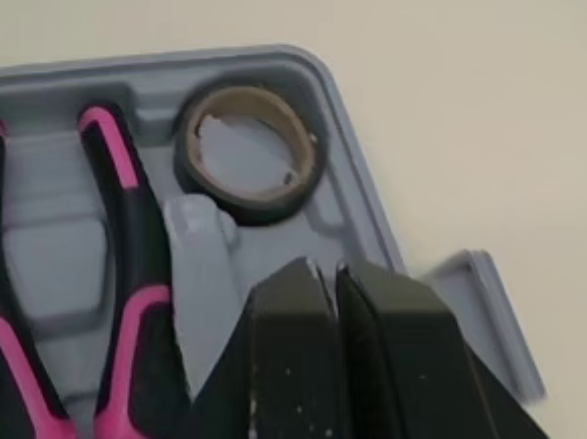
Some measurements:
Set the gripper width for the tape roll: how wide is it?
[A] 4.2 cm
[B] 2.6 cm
A
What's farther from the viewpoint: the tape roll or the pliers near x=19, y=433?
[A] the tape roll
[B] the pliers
A
